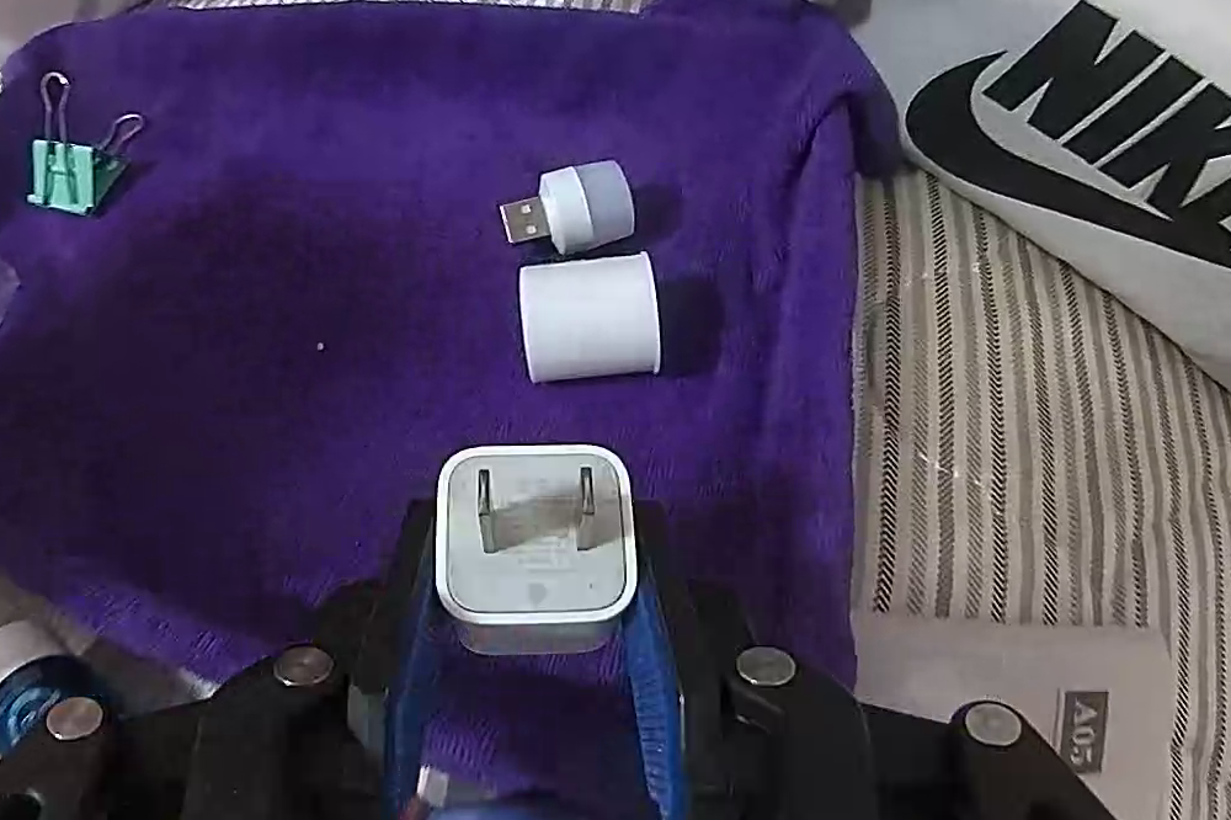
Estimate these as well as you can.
- Turning the camera which way, right or left, would fail to move the white Nike bag at [1096, 12] toward the centre of the frame?
= left
- From which side should air be blown at the white Nike bag at [1096, 12] to move it away from the photo's middle, right or left?
= left
